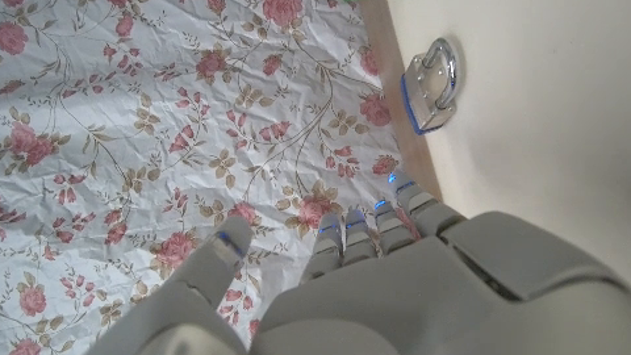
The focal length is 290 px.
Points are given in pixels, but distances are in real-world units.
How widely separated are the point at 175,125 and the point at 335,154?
0.985 ft

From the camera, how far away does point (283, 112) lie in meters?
0.548

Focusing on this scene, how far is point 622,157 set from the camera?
0.303ft

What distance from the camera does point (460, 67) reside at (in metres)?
0.195

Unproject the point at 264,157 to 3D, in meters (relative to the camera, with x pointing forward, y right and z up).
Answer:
(0.533, -0.085, 0.032)

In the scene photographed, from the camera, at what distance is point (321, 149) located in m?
0.525

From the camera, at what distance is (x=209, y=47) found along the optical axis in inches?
23.95

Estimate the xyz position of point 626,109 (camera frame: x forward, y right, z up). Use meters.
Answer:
(0.088, 0.104, 0.021)

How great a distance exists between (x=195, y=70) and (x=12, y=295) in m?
0.476

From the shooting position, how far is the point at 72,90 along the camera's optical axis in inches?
23.92

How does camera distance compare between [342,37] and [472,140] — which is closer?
[472,140]

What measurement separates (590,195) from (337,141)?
42.9cm

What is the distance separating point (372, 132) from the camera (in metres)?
0.528

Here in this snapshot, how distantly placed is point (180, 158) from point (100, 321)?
27.7 centimetres

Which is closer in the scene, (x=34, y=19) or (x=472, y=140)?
(x=472, y=140)

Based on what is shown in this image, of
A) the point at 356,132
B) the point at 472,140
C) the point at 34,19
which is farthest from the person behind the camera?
the point at 34,19

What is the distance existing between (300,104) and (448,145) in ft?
1.133

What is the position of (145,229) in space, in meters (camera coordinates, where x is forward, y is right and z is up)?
(0.537, -0.287, -0.083)

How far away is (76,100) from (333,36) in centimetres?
48.9

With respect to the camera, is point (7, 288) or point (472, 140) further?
point (7, 288)

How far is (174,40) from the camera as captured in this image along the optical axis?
0.620 meters

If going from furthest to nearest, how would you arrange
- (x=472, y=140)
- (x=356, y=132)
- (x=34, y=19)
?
(x=34, y=19)
(x=356, y=132)
(x=472, y=140)

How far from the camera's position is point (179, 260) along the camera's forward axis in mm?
506
